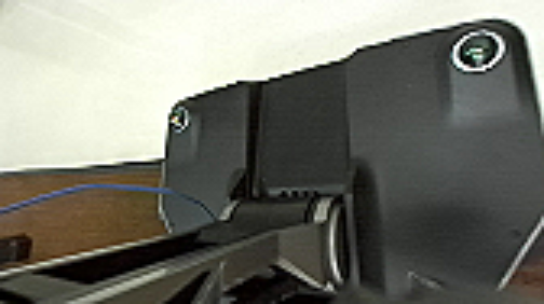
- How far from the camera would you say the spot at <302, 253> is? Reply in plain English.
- The spot at <302, 253> is at a depth of 322 mm.
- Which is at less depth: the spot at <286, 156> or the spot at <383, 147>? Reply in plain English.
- Looking at the spot at <286, 156> and the spot at <383, 147>, what sits nearer the lens is the spot at <383, 147>.
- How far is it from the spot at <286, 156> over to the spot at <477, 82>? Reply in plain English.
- The real-world distance between the spot at <286, 156> and the spot at <477, 82> is approximately 300 mm.
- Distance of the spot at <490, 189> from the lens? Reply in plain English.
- Relative to the camera, the spot at <490, 189> sits at a depth of 356 mm.
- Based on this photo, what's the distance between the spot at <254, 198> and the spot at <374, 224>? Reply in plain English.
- The vector from the spot at <254, 198> to the spot at <374, 224> has a length of 172 mm.
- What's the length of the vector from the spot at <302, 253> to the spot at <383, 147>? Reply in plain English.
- A straight line from the spot at <302, 253> to the spot at <383, 147> would be 196 mm long.
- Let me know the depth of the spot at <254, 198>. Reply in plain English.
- The spot at <254, 198> appears at a camera distance of 437 mm.
